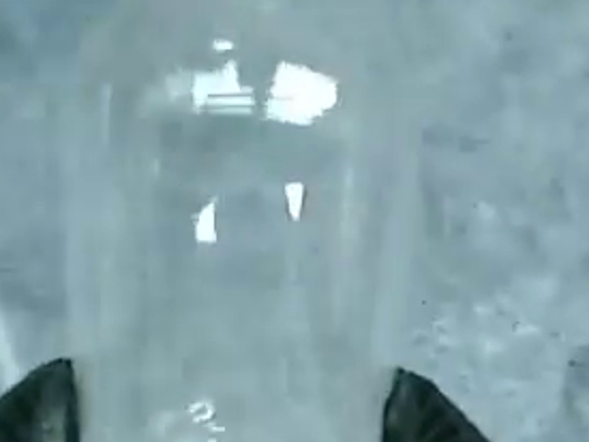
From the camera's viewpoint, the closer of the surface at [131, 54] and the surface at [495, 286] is the surface at [131, 54].
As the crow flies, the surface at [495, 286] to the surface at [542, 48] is 0.045 m.
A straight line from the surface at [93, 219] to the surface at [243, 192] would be 0.030 m long.
